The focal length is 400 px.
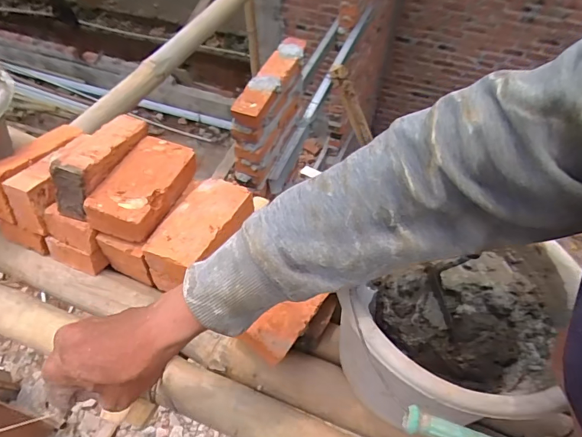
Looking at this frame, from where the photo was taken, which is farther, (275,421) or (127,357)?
(275,421)

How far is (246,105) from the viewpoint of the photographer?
1.144 meters

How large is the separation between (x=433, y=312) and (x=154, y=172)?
0.408 m

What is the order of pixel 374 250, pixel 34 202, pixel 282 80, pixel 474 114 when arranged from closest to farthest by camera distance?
pixel 474 114
pixel 374 250
pixel 34 202
pixel 282 80

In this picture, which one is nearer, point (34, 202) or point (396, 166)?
point (396, 166)

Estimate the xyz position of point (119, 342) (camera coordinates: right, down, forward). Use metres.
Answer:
(-0.136, 0.099, 0.323)

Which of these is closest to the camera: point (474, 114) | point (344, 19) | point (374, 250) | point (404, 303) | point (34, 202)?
point (474, 114)

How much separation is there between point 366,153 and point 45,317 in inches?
20.01

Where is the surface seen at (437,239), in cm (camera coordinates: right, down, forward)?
(11.0, 1.6, 30.2)

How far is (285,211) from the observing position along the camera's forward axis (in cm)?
30.5

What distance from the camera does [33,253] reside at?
0.610 meters

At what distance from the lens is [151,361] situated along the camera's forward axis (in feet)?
1.049

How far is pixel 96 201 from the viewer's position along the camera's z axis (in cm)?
51.3

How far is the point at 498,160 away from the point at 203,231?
38.3 centimetres

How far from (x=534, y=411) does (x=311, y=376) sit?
26.2 centimetres

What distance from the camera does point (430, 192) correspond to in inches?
10.74

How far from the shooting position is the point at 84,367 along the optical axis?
12.62 inches

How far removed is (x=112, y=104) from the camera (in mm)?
1006

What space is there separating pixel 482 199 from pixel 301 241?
125 millimetres

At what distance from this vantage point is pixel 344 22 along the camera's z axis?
6.509 feet

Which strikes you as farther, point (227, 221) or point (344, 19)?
point (344, 19)

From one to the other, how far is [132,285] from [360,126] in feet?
5.063

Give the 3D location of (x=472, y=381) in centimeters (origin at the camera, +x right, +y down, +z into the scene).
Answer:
(19.3, 17.3, 42.7)
